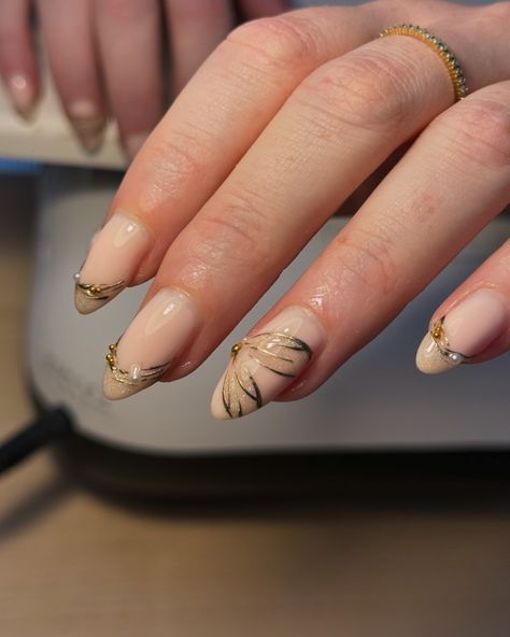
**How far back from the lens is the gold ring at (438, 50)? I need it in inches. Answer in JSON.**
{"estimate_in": 9.2}

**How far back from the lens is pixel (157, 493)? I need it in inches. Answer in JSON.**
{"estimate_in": 10.0}

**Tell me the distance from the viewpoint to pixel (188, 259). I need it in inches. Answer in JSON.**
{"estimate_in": 8.2}

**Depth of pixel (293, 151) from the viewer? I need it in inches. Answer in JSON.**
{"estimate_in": 8.5}

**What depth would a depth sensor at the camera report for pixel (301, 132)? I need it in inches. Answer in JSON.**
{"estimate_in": 8.5}

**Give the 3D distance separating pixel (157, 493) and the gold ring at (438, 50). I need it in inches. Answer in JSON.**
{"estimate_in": 4.0}

